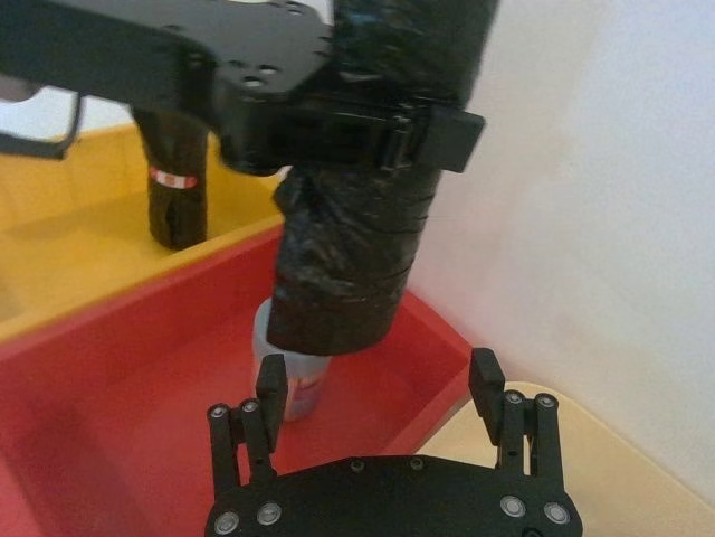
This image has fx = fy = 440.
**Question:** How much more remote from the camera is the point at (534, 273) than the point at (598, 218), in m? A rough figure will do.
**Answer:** About 0.04 m further away.

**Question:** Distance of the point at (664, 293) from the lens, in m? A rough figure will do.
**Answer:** The camera is 0.21 m from the point at (664, 293).

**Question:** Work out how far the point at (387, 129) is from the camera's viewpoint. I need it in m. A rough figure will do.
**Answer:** It's about 0.12 m away.

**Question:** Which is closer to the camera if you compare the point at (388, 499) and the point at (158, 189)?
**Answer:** Going with the point at (388, 499).

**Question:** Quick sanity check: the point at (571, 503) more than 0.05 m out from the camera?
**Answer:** yep

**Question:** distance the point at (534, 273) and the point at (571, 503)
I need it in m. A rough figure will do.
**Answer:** ~0.17 m

